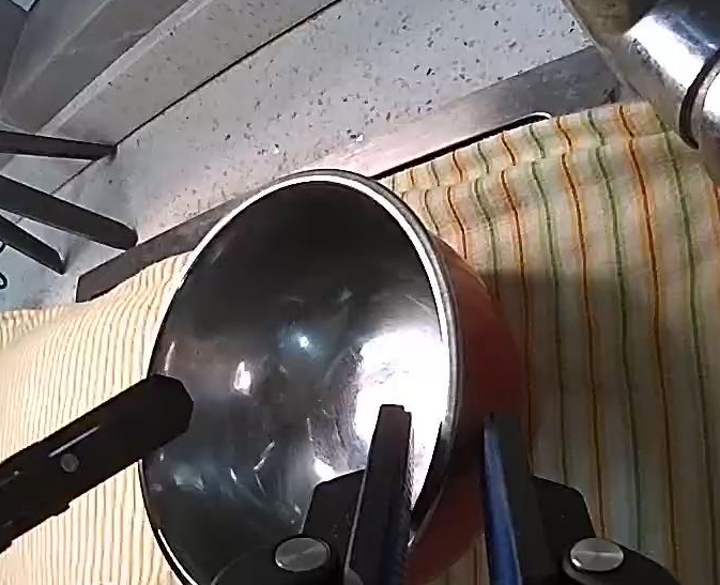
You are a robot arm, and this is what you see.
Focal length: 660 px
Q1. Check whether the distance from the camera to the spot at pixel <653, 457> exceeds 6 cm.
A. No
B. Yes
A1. B

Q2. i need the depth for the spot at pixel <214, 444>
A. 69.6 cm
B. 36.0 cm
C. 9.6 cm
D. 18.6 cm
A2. D

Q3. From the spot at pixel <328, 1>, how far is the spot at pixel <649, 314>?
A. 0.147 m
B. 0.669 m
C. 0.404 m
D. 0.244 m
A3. D

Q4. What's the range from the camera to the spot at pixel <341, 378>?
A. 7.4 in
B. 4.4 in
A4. A

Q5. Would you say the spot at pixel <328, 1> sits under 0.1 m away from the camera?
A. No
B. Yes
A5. A

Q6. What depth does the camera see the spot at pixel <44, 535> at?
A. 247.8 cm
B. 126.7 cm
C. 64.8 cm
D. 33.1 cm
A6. D

